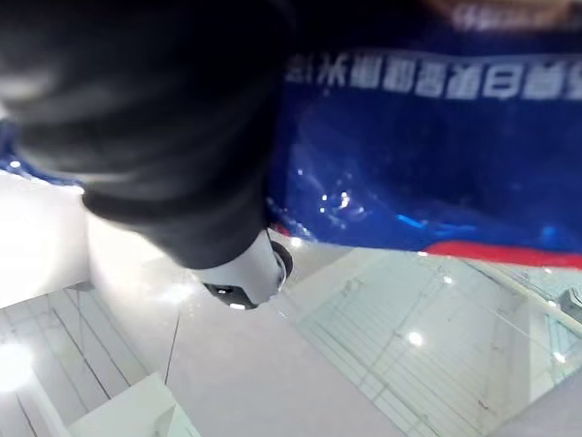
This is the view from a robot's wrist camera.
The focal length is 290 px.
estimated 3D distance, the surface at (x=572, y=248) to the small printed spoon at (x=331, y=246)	no small printed spoon in this image
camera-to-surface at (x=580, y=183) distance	6.6 cm
